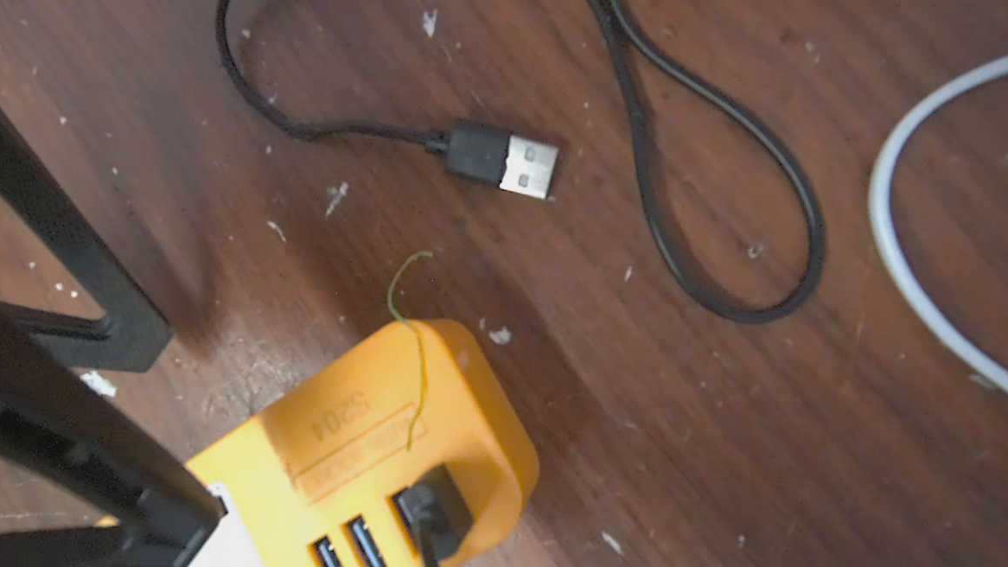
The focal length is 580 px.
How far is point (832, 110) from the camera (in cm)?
13.2
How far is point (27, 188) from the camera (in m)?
0.13
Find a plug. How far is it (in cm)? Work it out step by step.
Location: (486, 154)
Edge pixels: (445, 142), (551, 174)
Span in the image = sqrt((551 - 445)^2 + (174 - 142)^2) = 111 px
Real span: about 2.7 cm
Distance = focal length * real span / span in the image = 580 * 2.7 / 111 = 14.1 cm
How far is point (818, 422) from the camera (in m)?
0.13
